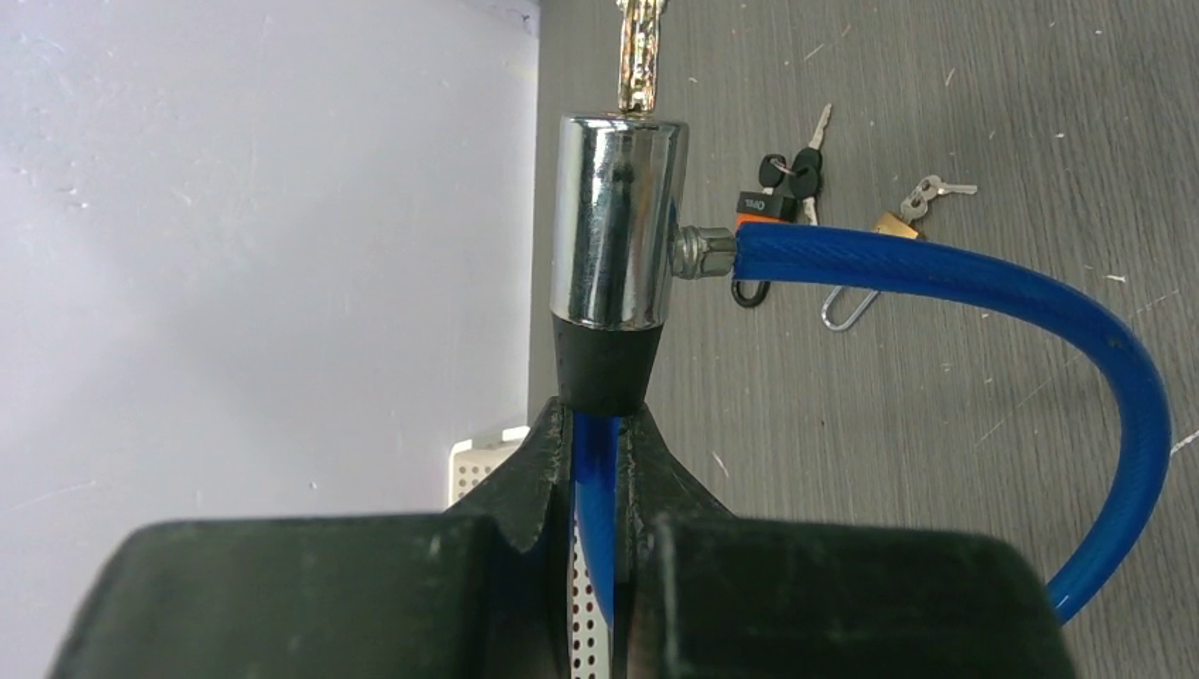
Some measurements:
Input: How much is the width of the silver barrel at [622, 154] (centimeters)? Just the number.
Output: 2.3
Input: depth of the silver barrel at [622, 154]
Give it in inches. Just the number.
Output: 4.2
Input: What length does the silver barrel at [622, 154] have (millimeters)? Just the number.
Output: 38
